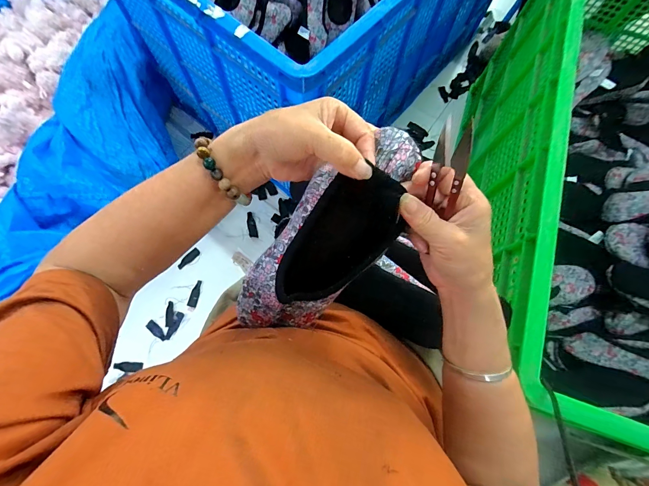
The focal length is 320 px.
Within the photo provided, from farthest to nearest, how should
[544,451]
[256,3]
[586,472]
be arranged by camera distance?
[256,3], [544,451], [586,472]

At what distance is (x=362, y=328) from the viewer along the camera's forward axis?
38.6 cm

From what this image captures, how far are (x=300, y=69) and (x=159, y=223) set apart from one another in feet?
1.136

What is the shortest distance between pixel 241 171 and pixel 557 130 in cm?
47.2

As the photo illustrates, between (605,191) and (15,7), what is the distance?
1804 mm

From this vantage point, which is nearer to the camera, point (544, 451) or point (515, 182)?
point (515, 182)

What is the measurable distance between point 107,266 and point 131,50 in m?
0.852

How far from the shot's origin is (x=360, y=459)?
0.672 feet

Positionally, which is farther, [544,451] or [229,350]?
[544,451]

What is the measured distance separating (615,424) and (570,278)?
331 millimetres

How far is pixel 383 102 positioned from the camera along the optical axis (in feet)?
2.923

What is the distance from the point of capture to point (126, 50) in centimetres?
84.3

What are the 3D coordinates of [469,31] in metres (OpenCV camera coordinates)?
(0.529, -0.772, 1.154)

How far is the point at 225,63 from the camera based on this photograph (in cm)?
63.4

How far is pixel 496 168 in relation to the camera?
0.664 m

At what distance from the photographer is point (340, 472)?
0.196m

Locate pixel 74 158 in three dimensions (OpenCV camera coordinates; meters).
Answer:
(-0.692, -0.233, 0.873)

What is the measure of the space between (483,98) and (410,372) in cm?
90.0

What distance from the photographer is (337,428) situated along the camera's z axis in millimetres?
218

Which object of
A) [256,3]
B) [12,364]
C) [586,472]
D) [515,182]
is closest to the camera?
[12,364]

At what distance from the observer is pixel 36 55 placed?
93.3 cm

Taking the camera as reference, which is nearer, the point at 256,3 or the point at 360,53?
the point at 360,53

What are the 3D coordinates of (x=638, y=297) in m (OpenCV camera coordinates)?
(0.694, 0.121, 0.698)
